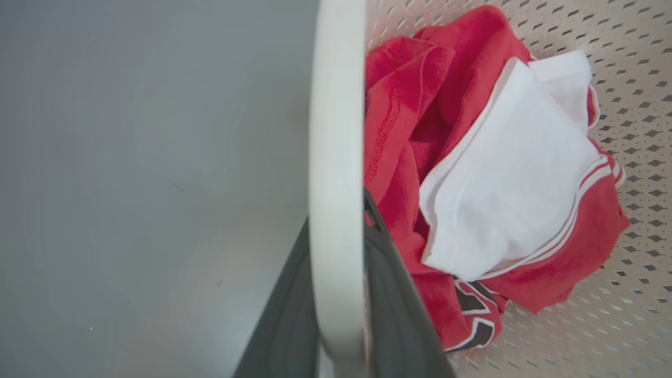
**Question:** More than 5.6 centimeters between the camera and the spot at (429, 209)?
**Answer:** yes

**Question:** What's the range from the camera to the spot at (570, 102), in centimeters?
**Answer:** 15.7 centimeters

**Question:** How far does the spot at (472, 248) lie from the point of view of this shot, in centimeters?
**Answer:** 12.2 centimeters

